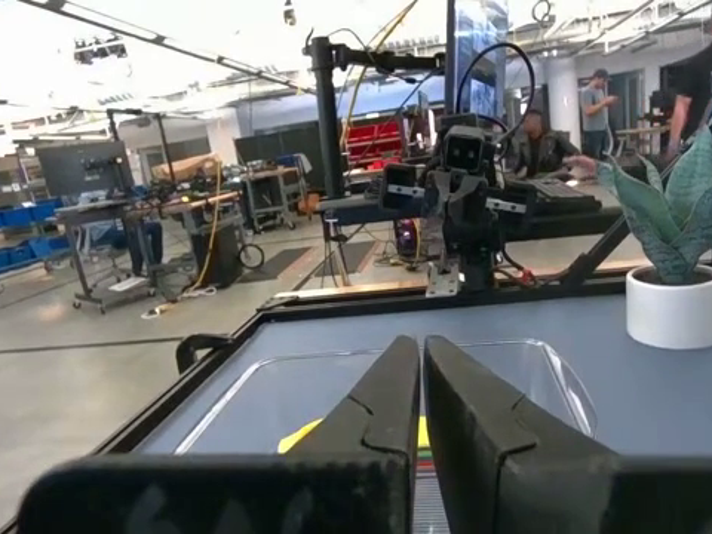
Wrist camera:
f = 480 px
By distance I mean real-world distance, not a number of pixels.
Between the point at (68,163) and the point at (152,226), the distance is 2.9 feet.
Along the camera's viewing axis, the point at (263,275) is 15.8 feet out.
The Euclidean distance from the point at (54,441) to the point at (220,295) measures 6.9 feet.
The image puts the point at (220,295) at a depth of 14.1 feet.
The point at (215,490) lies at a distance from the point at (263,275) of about 16.0 feet.
